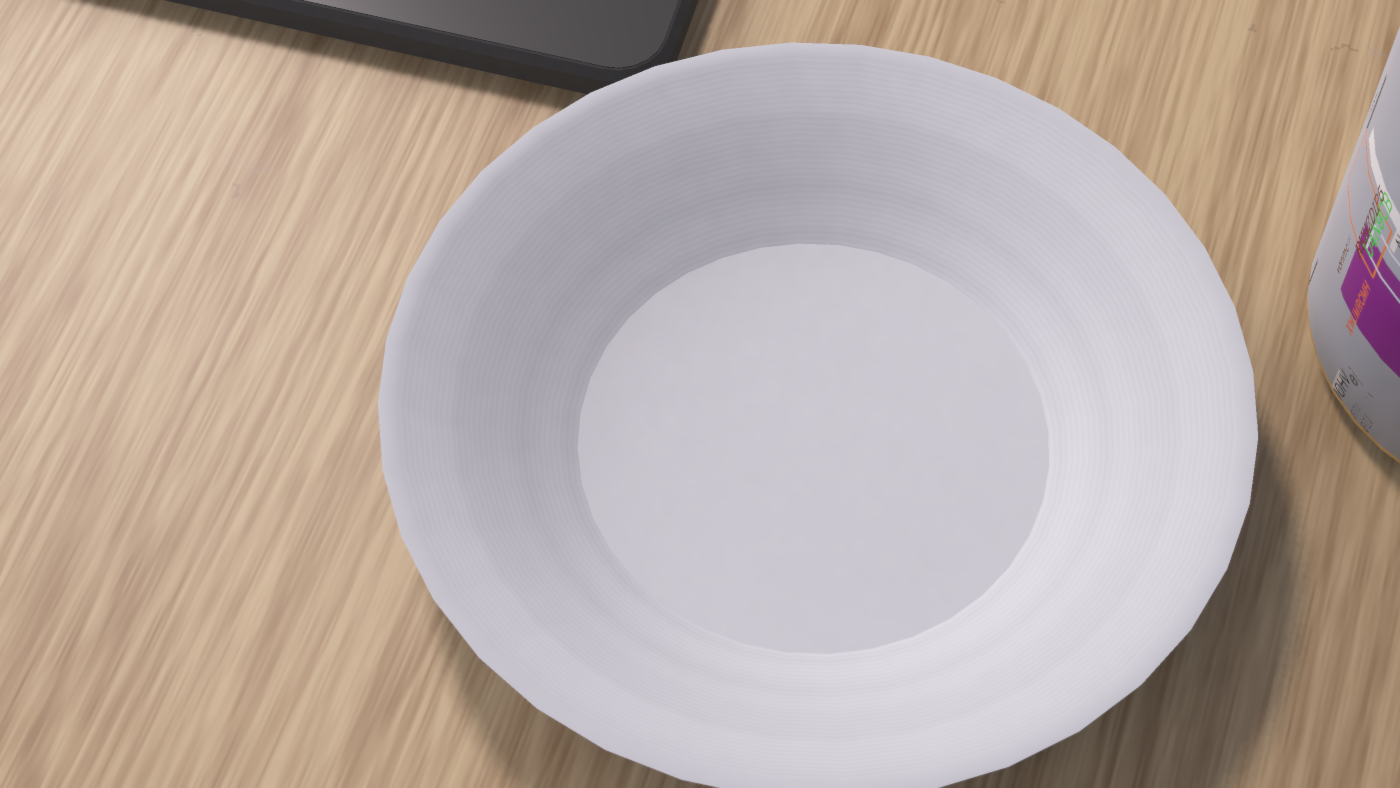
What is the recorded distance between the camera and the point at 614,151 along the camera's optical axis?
0.427 meters

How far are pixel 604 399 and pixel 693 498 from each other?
0.024 metres

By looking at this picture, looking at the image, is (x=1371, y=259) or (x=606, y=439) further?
(x=606, y=439)

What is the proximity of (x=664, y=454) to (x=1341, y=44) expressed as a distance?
15.3 cm

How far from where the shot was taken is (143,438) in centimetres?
41.7

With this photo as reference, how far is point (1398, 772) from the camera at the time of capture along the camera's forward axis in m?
0.385

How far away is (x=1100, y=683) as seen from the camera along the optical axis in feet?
1.219

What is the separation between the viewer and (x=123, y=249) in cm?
43.7

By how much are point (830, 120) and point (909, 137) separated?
1.4 centimetres

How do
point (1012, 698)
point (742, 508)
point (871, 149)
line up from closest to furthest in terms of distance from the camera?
point (1012, 698) → point (742, 508) → point (871, 149)

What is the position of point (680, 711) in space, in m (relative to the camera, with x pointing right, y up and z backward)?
(-0.003, -0.048, -0.375)

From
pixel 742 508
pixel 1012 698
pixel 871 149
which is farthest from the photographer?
pixel 871 149

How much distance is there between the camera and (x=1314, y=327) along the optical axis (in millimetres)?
419

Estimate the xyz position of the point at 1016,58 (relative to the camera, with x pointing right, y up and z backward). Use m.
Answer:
(0.058, 0.062, -0.457)

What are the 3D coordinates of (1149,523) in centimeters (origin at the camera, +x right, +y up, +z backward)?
(7.1, -2.0, -39.2)

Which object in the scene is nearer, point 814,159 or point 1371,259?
point 1371,259

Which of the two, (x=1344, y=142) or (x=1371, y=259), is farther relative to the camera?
(x=1344, y=142)

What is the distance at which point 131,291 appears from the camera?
1.419 feet

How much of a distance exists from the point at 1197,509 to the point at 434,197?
14.6 cm

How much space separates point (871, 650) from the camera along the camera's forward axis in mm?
392

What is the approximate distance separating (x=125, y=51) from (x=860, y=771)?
0.655 feet

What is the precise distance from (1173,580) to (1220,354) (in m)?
0.042

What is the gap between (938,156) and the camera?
429mm
